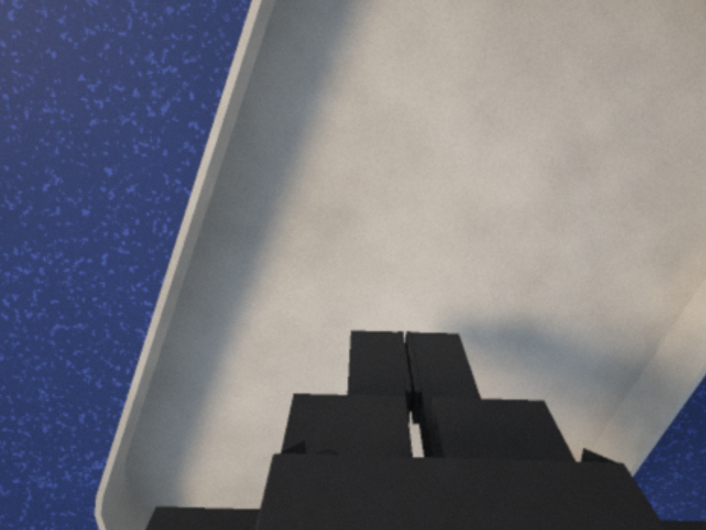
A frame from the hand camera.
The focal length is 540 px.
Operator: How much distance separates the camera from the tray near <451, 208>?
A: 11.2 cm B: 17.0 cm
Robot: B
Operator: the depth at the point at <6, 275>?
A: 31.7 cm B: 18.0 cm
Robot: B
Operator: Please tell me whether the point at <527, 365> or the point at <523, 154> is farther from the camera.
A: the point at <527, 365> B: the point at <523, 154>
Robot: A
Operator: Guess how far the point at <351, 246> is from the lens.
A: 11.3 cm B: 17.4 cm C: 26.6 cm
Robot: B
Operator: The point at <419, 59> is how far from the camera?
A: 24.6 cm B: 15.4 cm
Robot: B
